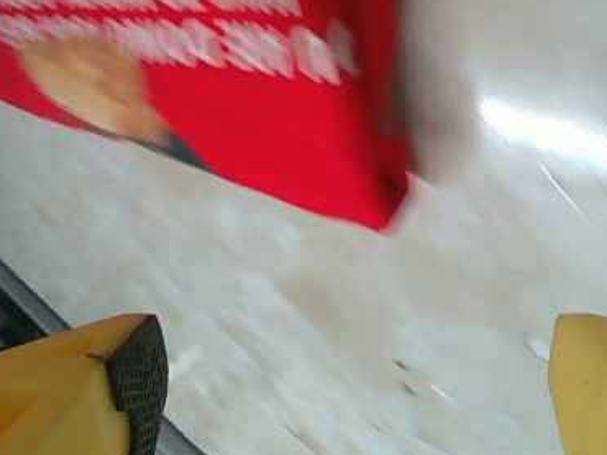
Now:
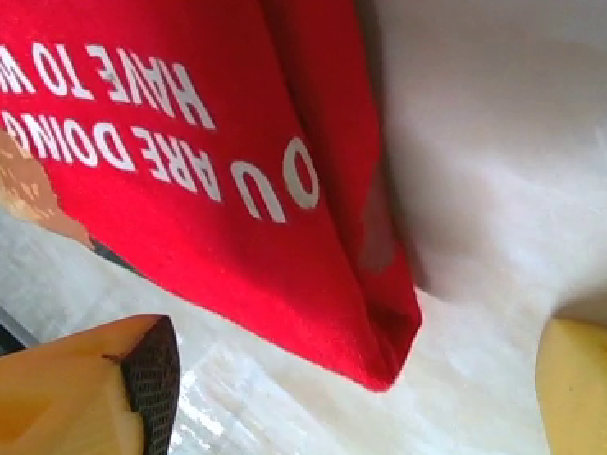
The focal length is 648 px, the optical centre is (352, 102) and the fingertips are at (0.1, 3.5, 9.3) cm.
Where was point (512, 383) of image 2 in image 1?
[476, 249]
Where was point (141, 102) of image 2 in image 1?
[235, 0]
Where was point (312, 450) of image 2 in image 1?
[304, 361]
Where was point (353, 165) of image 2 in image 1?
[381, 61]
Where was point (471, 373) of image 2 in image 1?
[445, 245]
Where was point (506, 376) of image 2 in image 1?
[472, 244]
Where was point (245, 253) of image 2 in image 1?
[302, 122]
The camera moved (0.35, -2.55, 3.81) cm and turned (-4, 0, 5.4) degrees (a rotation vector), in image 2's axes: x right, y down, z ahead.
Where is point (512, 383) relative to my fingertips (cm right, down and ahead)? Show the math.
Match in image 1: (476, 249)
Lens distortion: small
Corrected for the turn = (476, 249) rotated by (4, 0, -5.4) degrees = (485, 190)
Disparity in y = 190 - 383 = -193 px
Pixels from centre = 190 - 102 = 88 px
Depth = (focal length * move down - pixels from centre * move ahead) / disparity = (648 * (-2.55) - 88 * 3.81) / (-193) = (-1652.4 - 335.28) / (-193) = -1987.68 / (-193) = 10.3 cm
Right of the camera = (x - centre x) * depth / focal length = (512 - 352) * 10.3 / 648 = 2.5 cm
Down from the camera = (y - centre y) * depth / focal length = (383 - 102) * 10.3 / 648 = 4.5 cm
From the fingertips = (right, down, depth) - fingertips = (2.5, 4.5, 10.3) - (0.1, 3.5, 9.3) = (2.4, 1.0, 1.0) cm
Between the fingers? maybe
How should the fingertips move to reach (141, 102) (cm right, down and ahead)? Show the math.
Match in image 1: (235, 0)
Lens distortion: small
Corrected for the turn = (235, 0) rotated by (4, 0, -5.4) degrees = (222, -35)
Disparity in y = -35 - 102 = -137 px
Pixels from centre = -35 - 102 = -137 px
Depth = (focal length * move down - pixels from centre * move ahead) / disparity = (648 * (-2.55) - (-137) * 3.81) / (-137) = (-1652.4 - (-521.97)) / (-137) = -1130.43 / (-137) = 8.3 cm
Right of the camera = (x - centre x) * depth / focal length = (141 - 352) * 8.3 / 648 = -2.7 cm
Down from the camera = (y - centre y) * depth / focal length = (102 - 102) * 8.3 / 648 = 0.0 cm
From the fingertips = (right, down, depth) - fingertips = (-2.7, 0.0, 8.3) - (0.1, 3.5, 9.3) = (-2.8, -3.5, -1.0) cm
Between the fingers? no
